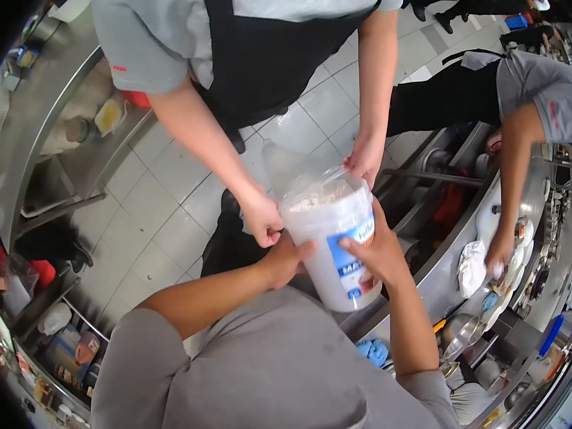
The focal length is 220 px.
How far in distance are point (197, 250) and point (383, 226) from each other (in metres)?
1.171

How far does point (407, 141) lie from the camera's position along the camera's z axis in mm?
1382

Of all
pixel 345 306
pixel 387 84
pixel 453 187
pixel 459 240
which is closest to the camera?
pixel 387 84

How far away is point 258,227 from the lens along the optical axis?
0.346 meters

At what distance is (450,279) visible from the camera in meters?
0.613

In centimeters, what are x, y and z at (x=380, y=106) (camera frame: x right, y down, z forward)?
(15.8, -18.6, 31.8)

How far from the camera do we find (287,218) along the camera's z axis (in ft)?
1.212

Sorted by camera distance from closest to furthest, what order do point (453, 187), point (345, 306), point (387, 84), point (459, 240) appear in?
point (387, 84) < point (345, 306) < point (459, 240) < point (453, 187)

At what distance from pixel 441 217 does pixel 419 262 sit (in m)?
0.257

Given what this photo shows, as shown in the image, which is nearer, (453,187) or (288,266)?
(288,266)

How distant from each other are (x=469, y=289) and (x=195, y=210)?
144.4 cm

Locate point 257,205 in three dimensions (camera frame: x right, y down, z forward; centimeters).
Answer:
(-4.3, -1.4, 33.1)

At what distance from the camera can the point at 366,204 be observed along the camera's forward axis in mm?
332

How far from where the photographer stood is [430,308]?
633mm

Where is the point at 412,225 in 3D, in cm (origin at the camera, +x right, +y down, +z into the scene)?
(58.6, 5.2, 90.1)

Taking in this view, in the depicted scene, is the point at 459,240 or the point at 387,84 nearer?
the point at 387,84

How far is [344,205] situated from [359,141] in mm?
131

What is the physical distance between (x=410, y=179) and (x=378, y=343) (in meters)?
1.013

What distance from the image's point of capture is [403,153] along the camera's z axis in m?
1.399

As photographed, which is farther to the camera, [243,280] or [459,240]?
[459,240]

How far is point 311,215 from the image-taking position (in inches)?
12.87

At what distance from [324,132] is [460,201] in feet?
2.913

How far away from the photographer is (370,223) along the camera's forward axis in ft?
1.128
